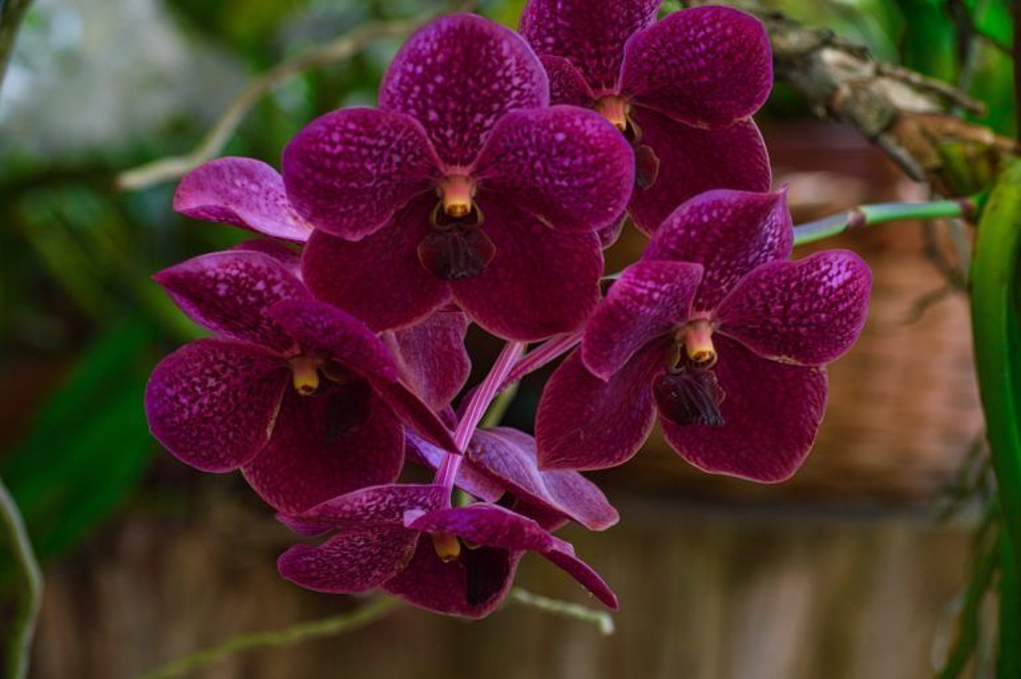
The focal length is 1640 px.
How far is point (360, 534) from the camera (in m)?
0.28
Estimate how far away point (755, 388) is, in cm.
30.4
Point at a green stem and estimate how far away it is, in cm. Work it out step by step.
Location: (882, 217)
Endpoints: (794, 231), (976, 202)
Span in the image = sqrt((976 - 794)^2 + (231 - 202)^2) = 184 px
Physical span ≈ 3.8 cm
Depth = focal length * physical span / span in the image = 1640 * 3.8 / 184 = 33.9 cm
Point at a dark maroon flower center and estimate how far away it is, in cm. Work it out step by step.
Location: (690, 379)
Endpoints: (687, 424), (694, 320)
Span in the image = sqrt((694 - 687)^2 + (424 - 320)^2) = 104 px
Physical span ≈ 1.8 cm
Depth = focal length * physical span / span in the image = 1640 * 1.8 / 104 = 28.4 cm
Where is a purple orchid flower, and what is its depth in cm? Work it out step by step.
Location: (459, 190)
Endpoints: (286, 190), (629, 190)
Span in the image = 629 - 286 = 343 px
Physical span ≈ 5.8 cm
Depth = focal length * physical span / span in the image = 1640 * 5.8 / 343 = 27.7 cm
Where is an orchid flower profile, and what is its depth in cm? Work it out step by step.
Location: (423, 549)
Endpoints: (282, 520), (601, 578)
Span in the image = sqrt((601 - 282)^2 + (578 - 520)^2) = 324 px
Physical span ≈ 5.6 cm
Depth = focal length * physical span / span in the image = 1640 * 5.6 / 324 = 28.3 cm
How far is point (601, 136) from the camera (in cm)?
26.7
